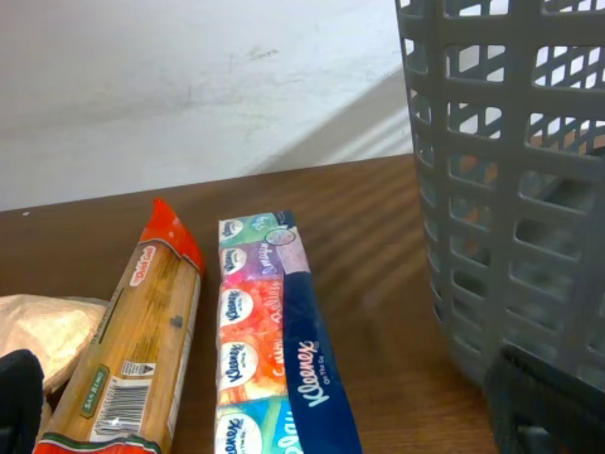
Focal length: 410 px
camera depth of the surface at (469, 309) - 24.7 centimetres.
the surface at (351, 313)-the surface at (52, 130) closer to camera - The surface at (351, 313).
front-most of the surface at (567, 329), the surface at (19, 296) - The surface at (567, 329).
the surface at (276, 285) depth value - 30.8 centimetres.
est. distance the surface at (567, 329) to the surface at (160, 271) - 28.6 centimetres.
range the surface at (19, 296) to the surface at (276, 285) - 24.2 centimetres.
